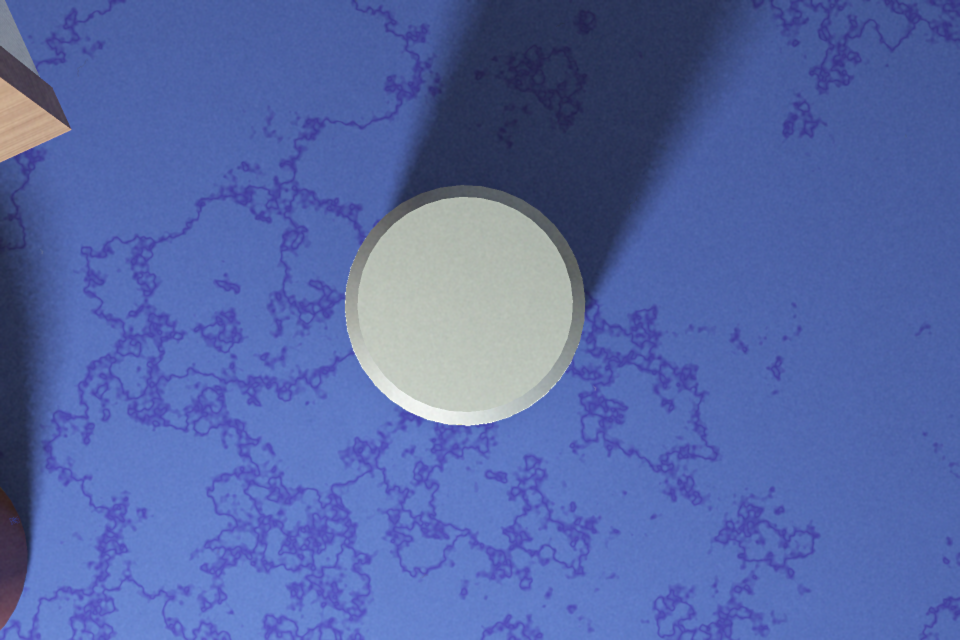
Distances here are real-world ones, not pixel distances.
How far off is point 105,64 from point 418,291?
0.590 feet

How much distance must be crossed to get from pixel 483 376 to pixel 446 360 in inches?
0.49

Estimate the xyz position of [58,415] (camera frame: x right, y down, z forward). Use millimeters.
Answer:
(-149, 34, 805)

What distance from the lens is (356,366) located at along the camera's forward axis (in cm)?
80.7

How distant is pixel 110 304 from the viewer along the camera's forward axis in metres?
0.81

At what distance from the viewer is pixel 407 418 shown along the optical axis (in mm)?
806

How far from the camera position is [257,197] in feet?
2.65

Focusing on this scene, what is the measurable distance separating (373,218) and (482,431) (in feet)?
0.28

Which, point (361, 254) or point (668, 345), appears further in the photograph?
point (668, 345)

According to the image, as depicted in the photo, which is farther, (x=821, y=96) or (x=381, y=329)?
(x=821, y=96)

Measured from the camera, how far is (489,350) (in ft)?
2.29

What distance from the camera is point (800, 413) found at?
2.650 feet

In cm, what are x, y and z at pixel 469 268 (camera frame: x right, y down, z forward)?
(-0.3, -1.6, 69.8)

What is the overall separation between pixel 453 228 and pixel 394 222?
18 millimetres

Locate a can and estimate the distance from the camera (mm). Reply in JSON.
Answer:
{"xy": [465, 305], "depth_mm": 698}

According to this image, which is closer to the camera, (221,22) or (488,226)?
(488,226)

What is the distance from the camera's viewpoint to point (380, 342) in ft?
2.29

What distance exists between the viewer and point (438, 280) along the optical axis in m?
0.70
